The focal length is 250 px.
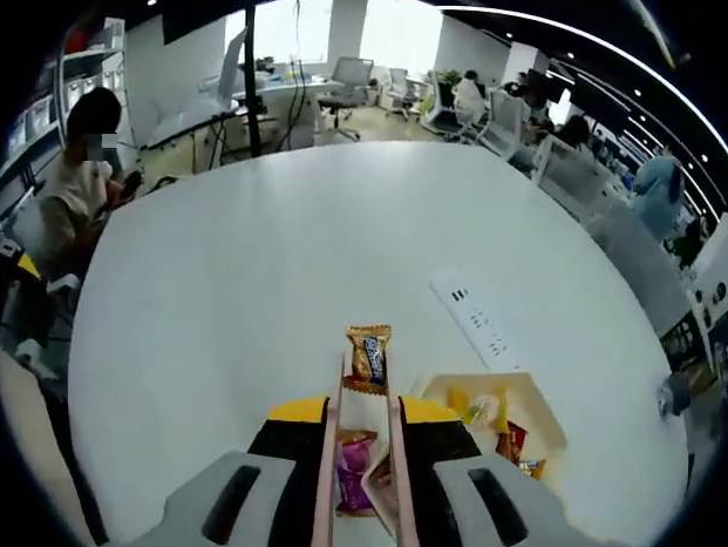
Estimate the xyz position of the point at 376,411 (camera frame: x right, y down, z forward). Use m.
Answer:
(0.012, 0.127, 0.203)

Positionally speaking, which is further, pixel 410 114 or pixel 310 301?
pixel 410 114

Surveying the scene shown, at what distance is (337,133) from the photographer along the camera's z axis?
2.38 metres

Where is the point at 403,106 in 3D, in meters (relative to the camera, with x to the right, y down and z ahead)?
(0.668, -2.849, 3.481)

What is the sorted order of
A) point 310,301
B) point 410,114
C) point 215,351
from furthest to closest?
point 410,114 → point 310,301 → point 215,351

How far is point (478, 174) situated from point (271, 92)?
5.370 feet

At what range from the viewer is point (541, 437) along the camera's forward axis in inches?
6.74

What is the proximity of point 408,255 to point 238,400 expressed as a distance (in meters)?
0.27

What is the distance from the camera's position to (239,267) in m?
0.29

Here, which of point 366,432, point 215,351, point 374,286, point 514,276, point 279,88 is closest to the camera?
point 366,432

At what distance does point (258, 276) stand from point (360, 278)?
0.13 m

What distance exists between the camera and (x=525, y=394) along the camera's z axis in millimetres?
199

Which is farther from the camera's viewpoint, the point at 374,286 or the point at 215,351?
the point at 374,286

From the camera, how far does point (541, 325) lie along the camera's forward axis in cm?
28.3

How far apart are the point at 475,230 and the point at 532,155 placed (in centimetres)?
161.6

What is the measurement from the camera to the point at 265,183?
0.42 meters

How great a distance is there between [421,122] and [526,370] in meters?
4.01

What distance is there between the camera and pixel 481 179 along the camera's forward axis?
55.1 centimetres

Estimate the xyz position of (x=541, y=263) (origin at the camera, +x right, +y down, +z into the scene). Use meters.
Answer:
(0.323, -0.021, 0.370)

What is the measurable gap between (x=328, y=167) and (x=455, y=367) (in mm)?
442

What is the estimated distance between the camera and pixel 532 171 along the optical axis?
128.7cm

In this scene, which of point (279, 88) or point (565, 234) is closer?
point (565, 234)

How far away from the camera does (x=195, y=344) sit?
218 millimetres
